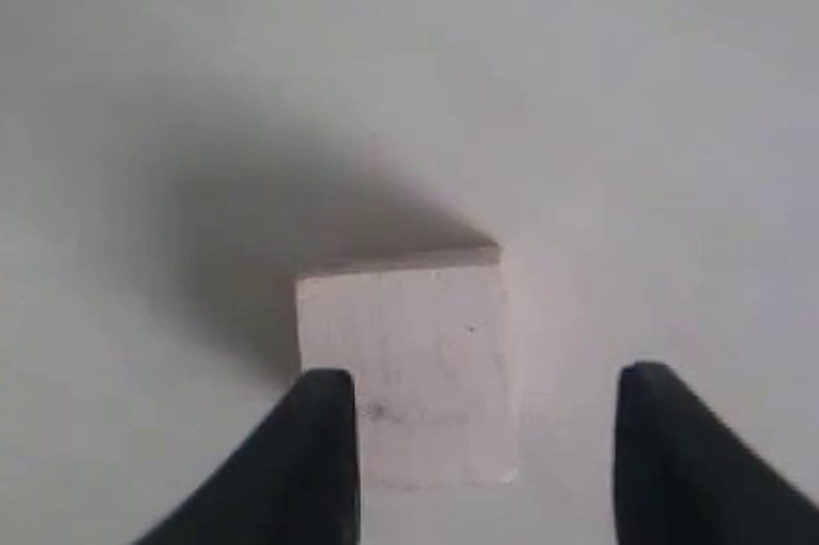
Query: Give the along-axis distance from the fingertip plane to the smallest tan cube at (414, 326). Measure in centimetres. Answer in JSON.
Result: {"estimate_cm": 5.5}
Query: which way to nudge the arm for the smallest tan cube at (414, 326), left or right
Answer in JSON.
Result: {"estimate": "left"}
